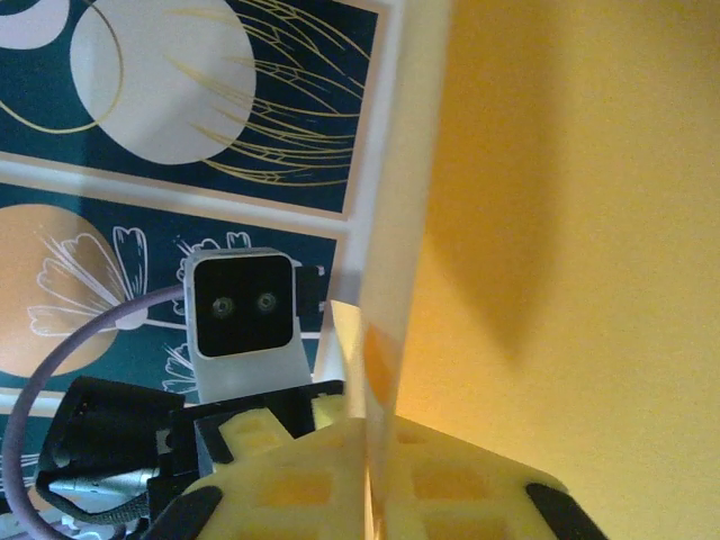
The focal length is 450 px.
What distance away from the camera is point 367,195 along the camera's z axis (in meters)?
0.706

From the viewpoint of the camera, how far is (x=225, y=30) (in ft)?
2.075

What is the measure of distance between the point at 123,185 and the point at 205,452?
2.011 ft

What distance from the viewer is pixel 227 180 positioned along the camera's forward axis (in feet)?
2.191

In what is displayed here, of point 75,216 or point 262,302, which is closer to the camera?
point 262,302

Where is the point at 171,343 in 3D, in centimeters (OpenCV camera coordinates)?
(-28.7, 10.5, 67.5)

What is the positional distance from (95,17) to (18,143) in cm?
20.3

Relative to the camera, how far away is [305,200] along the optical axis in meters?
0.694

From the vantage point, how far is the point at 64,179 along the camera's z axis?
0.626m

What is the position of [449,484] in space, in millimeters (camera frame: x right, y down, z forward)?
(15, 34, 72)

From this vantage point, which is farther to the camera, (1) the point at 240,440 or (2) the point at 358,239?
(2) the point at 358,239

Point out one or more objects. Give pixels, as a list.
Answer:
- paper (563, 225)

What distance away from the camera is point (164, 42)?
621 mm

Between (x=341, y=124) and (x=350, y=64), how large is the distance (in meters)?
0.089

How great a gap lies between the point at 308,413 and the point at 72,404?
13.2 centimetres

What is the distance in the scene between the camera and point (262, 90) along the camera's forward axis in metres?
0.655

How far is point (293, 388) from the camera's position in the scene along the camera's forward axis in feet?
0.609

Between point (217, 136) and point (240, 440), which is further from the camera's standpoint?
point (217, 136)
